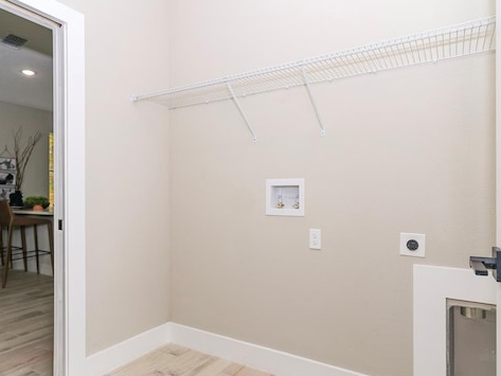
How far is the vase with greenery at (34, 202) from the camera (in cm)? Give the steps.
Edge pixels: (23, 202), (49, 202)
Actual size ≈ 36.5 cm
Size in the image = 49 - 23 = 26 px
Focal length ≈ 310 px
Distance = focal length · actual size / size in the image = 310 · 36.5 / 26 = 435.2 cm
